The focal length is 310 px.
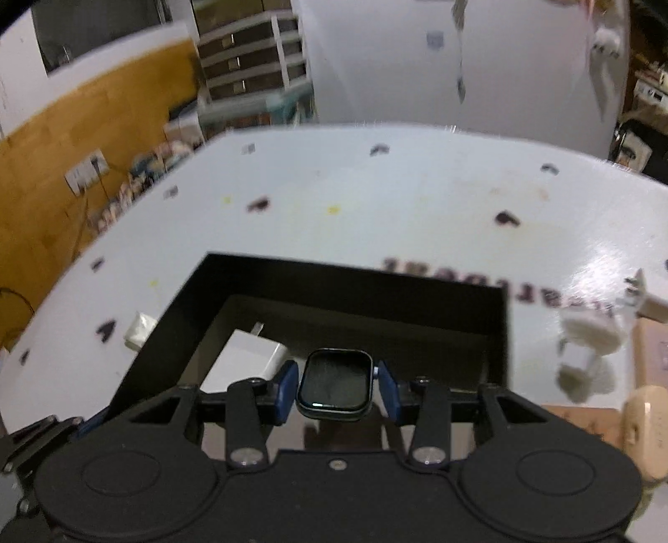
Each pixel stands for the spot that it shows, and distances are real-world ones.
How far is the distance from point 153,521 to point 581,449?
3.31 inches

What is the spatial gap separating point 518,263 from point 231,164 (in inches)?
17.87

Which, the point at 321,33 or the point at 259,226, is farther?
the point at 321,33

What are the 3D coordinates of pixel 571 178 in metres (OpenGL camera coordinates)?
(0.318, 0.154, -0.322)

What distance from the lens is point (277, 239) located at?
31.0 cm

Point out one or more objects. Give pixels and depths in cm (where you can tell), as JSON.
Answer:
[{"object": "tan square block", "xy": [651, 351]}, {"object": "charger", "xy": [244, 364], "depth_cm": 18.5}, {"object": "beige case", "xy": [645, 422]}, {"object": "white plug adapter", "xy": [593, 330], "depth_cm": 14.4}, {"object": "box", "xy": [497, 334]}]

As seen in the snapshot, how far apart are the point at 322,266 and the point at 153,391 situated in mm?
133

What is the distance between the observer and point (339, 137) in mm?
471

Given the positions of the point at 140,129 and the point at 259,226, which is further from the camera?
the point at 140,129

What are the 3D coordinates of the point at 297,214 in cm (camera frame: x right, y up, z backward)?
(-4.8, 8.3, -33.6)

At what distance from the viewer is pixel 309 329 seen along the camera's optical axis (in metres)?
0.21

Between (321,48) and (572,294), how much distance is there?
1.10m

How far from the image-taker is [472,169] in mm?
354

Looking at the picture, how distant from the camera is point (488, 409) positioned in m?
0.07

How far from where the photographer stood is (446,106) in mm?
870

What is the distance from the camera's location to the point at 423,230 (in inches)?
11.31

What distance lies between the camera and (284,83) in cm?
82.4

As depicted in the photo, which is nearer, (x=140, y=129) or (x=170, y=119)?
(x=140, y=129)
